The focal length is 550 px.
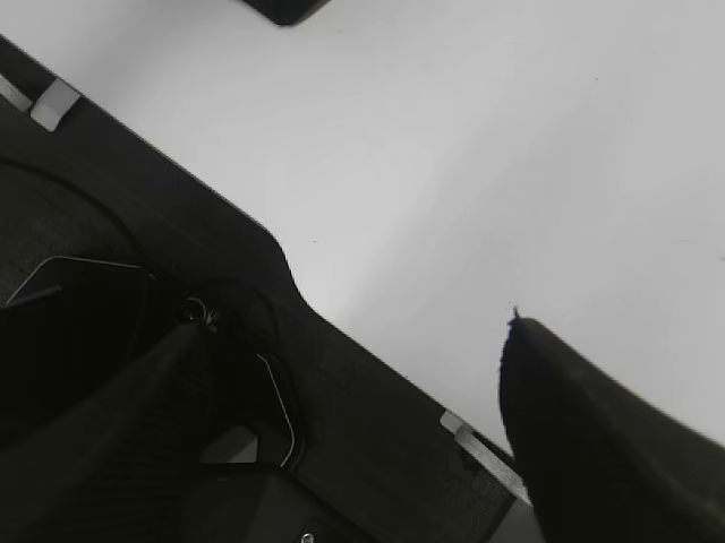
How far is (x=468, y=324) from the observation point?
348 millimetres

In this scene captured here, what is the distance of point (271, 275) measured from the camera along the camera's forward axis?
1.070 meters

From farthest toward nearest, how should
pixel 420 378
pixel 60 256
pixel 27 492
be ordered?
pixel 60 256, pixel 420 378, pixel 27 492

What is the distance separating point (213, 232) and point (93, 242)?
0.228 meters

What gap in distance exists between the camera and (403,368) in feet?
1.123

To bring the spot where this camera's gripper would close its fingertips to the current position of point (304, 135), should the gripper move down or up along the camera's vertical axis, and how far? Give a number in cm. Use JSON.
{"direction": "up", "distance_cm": 10.1}

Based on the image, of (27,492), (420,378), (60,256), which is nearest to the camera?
(27,492)

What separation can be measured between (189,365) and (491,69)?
32.9 centimetres

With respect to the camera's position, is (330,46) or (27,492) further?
(330,46)

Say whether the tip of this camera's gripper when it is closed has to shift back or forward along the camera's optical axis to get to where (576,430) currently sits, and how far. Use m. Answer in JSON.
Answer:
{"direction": "back", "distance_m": 0.034}

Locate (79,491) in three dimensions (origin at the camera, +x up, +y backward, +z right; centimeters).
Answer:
(-2.8, -6.5, -3.3)

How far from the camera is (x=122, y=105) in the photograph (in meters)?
0.360

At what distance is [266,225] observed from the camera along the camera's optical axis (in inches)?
13.84

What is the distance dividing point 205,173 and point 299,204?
6.3 centimetres

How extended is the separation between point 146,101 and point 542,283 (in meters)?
0.279

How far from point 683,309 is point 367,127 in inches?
9.15

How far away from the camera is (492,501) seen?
1.028m

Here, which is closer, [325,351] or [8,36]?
[8,36]

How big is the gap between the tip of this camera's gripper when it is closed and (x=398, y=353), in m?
0.227

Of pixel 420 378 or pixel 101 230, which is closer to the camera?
pixel 420 378

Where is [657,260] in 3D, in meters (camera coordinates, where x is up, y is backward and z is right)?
(-0.006, -0.359, 0.187)

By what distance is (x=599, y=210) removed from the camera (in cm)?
36.2

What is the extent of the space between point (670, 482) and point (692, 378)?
33.3 cm

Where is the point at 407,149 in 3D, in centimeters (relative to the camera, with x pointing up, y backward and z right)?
(6.6, -36.4, 2.8)

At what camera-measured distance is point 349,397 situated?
1.045m

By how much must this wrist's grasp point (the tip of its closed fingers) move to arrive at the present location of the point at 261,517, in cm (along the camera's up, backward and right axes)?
(-10.4, -14.9, -4.9)

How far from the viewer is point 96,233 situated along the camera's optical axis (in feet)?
3.527
